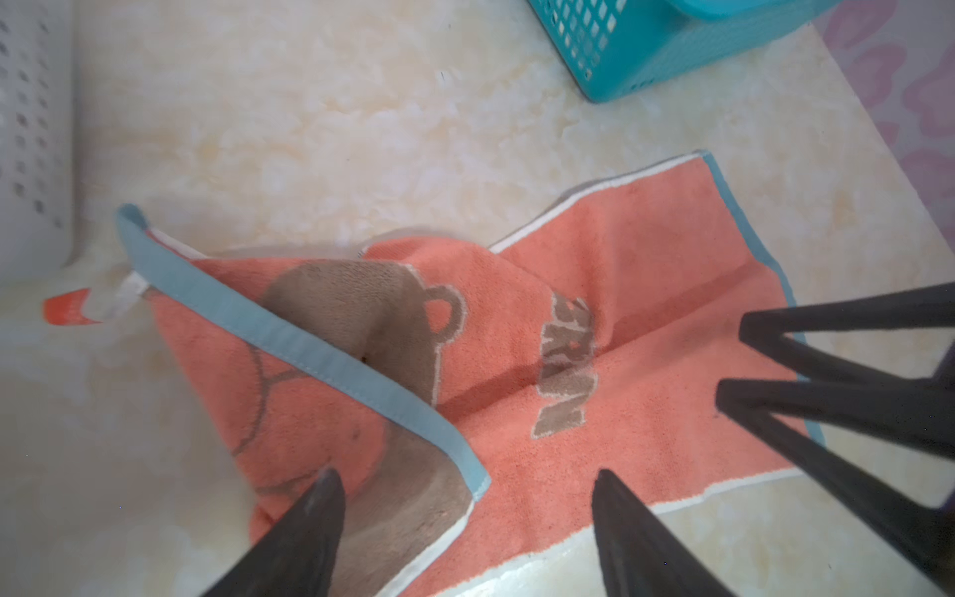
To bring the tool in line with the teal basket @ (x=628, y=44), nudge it right.
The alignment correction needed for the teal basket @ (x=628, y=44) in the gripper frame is 4.3 inches right and 5.1 inches up.
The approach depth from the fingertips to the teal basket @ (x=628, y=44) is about 8.0 inches.
